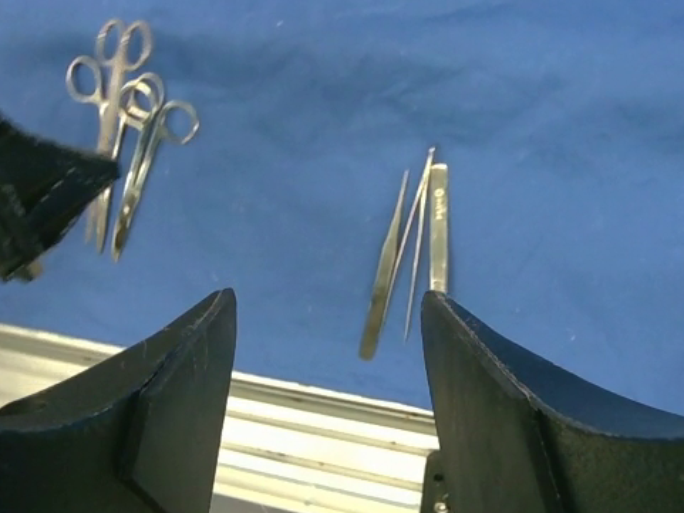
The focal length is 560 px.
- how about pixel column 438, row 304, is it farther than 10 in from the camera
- no
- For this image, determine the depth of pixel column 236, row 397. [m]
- roughly 0.425 m
